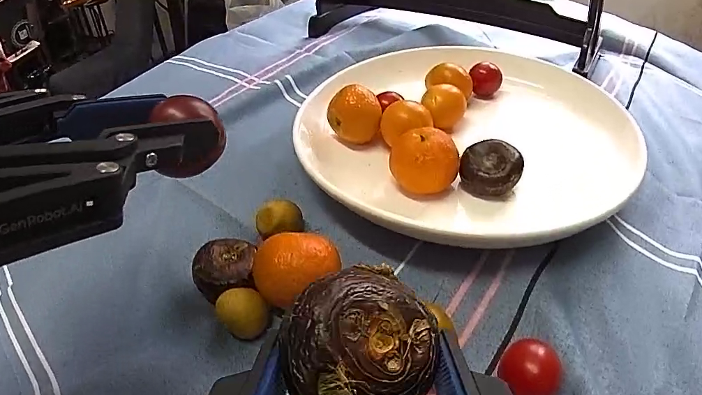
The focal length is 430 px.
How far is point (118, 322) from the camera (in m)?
0.23
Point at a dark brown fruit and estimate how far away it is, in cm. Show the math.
Position in the image: (357, 338)
Edge pixels: (281, 357), (436, 334)
Apparent span = sqrt((436 - 281)^2 + (357 - 334)^2) = 157 px
Physical span ≈ 4.1 cm
Distance = focal length * physical span / apparent span = 430 * 4.1 / 157 = 11.2 cm
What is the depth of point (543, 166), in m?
0.28
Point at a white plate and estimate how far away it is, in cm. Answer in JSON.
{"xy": [582, 146], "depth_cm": 29.4}
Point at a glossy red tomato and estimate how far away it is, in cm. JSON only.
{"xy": [485, 73], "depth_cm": 34.3}
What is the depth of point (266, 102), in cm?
38.1
